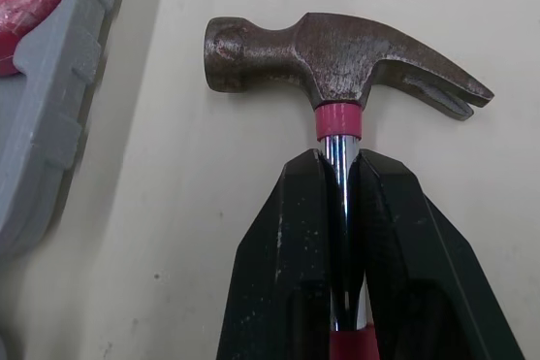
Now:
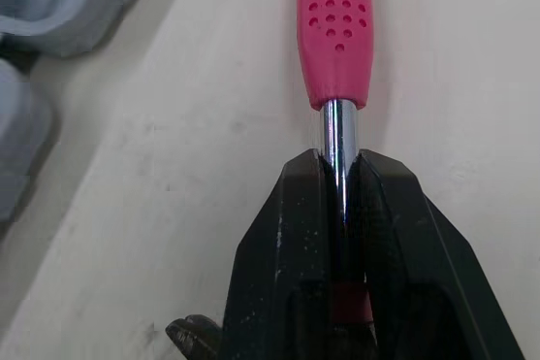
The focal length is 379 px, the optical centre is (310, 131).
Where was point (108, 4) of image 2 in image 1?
[46, 182]
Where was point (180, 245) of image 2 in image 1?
out of view
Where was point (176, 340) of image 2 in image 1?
out of view
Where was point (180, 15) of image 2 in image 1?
[138, 164]
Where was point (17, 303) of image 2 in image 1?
out of view
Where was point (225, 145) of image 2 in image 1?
hidden
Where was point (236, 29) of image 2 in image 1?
[208, 167]
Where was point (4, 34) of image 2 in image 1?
out of view
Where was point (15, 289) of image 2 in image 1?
out of view
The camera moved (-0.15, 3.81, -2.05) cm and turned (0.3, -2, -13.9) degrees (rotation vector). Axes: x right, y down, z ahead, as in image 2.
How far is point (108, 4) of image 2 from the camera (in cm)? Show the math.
Match in image 1: (46, 182)
Lens distortion: small
With the camera's turn undone = (46, 182) rotated by (-0.3, 2, 13.9) degrees = (60, 121)
Parallax in y = 121 − 4 = 117 px
Pixels from centre = 121 − 131 = -10 px
Depth = (focal length × move down − pixels from centre × move ahead) ÷ parallax = (379 × 3.81 − (-10) × (-2.05)) ÷ 117 = (1443.99 − 20.5) ÷ 117 = 1423.49 ÷ 117 = 12.2 cm
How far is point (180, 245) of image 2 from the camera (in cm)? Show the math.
Match in image 1: out of view, so can't triangulate
Depth ≈ 10.6 cm
